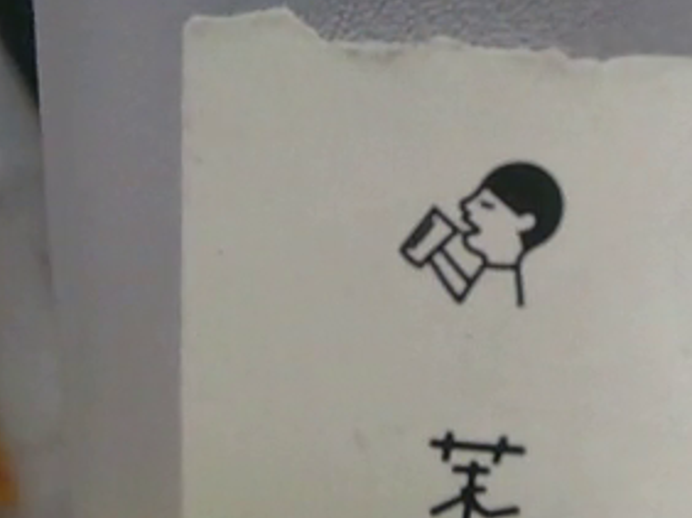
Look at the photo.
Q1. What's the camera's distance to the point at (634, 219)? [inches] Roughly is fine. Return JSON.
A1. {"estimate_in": 2}

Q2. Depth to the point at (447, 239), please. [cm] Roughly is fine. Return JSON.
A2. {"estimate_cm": 6}

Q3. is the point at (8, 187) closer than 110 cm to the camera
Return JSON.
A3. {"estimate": true}

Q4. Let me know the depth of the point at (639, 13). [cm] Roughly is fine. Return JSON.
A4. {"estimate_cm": 5}

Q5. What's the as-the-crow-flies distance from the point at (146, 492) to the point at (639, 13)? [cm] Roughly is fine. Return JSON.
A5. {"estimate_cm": 4}

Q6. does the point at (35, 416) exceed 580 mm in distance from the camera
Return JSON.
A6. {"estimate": false}

